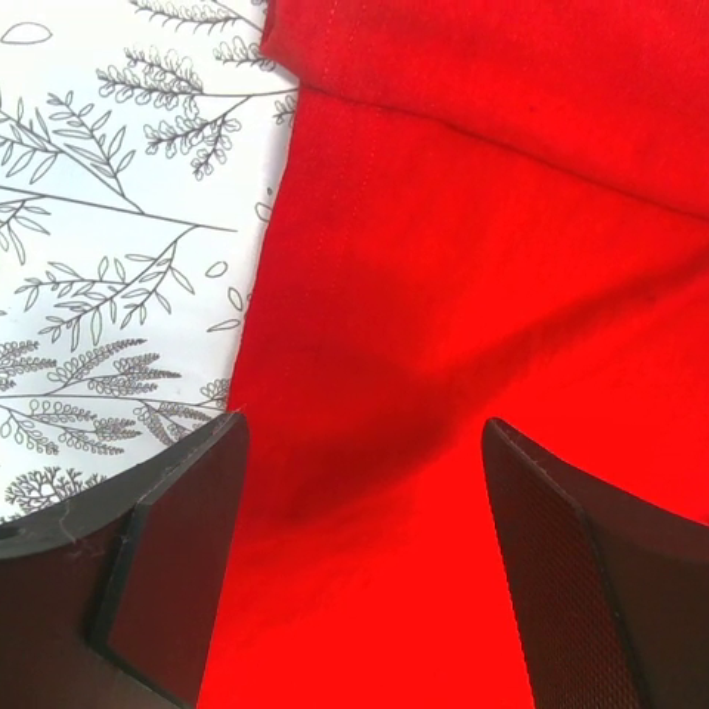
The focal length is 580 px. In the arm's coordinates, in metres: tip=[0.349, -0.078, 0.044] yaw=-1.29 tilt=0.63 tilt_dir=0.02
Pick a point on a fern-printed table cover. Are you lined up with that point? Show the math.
Fern-printed table cover: pixel (96, 144)
Where the gripper would land, going straight down: (343, 394)
Offset right in the image ≈ -0.063 m
Offset up in the image ≈ 0.070 m
Image right, in the arm's axes = (cos(yaw), sin(yaw)) = (cos(-1.29), sin(-1.29)) = (0.277, -0.961)
Image up, in the arm's axes = (-sin(yaw), cos(yaw)) = (0.961, 0.277)
Move = offset right · image right + offset up · image up = -0.063 · (0.277, -0.961) + 0.070 · (0.961, 0.277) = (0.050, 0.080) m
Goal = tip + move = (0.349, -0.078) + (0.050, 0.080) = (0.399, 0.002) m
Distance to move = √(0.050² + 0.080²) = 0.094 m
Lined up (within 0.02 m)? 0.094 ≥ 0.02, so no
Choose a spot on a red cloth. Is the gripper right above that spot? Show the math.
Red cloth: pixel (529, 195)
Where the gripper would land, going straight down: (343, 394)
Offset right in the image ≈ 0.054 m
Offset up in the image ≈ 0.058 m
Image right, in the arm's axes = (cos(yaw), sin(yaw)) = (cos(-1.29), sin(-1.29)) = (0.277, -0.961)
Image up, in the arm's axes = (-sin(yaw), cos(yaw)) = (0.961, 0.277)
Move = offset right · image right + offset up · image up = 0.054 · (0.277, -0.961) + 0.058 · (0.961, 0.277) = (0.071, -0.036) m
Goal = tip + move = (0.349, -0.078) + (0.071, -0.036) = (0.420, -0.114) m
Distance to move = √(0.071² + (-0.036)²) = 0.080 m
Lined up (within 0.02 m)? 0.080 ≥ 0.02, so no
